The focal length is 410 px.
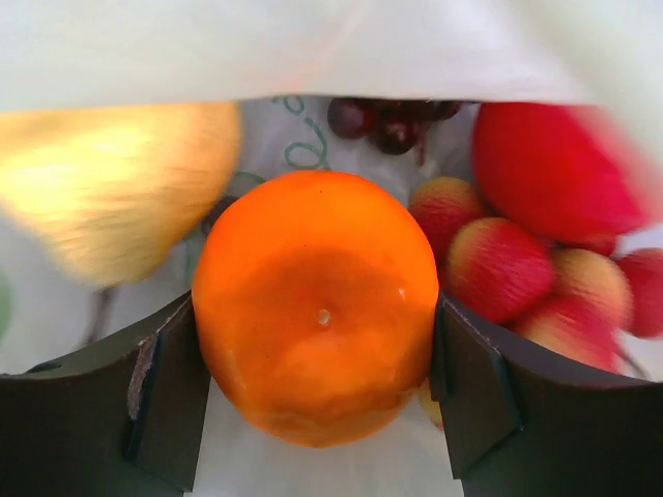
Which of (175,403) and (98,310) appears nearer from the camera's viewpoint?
(175,403)

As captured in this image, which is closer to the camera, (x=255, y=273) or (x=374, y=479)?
(x=255, y=273)

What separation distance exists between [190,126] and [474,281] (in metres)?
0.108

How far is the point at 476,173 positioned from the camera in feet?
0.537

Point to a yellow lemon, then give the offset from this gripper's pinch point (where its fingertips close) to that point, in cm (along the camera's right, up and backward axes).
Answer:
(114, 181), offset (-5.8, 3.6, 3.7)

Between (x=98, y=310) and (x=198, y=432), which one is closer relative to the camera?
(x=198, y=432)

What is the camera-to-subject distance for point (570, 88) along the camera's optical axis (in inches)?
5.24

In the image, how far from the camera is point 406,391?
0.117 meters

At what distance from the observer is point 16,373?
5.70 inches

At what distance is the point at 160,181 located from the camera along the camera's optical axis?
118 millimetres

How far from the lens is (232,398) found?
0.364 feet

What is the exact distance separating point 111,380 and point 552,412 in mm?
74

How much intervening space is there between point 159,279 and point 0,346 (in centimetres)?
5.8

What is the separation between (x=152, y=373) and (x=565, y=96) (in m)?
0.148

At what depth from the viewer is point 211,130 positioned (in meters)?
0.125

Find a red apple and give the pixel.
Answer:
(560, 171)

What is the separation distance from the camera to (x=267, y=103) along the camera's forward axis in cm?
16.9

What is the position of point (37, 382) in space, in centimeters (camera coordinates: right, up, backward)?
(-3.9, -1.8, -5.3)

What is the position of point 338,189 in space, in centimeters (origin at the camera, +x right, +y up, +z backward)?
(0.1, 1.6, -11.5)
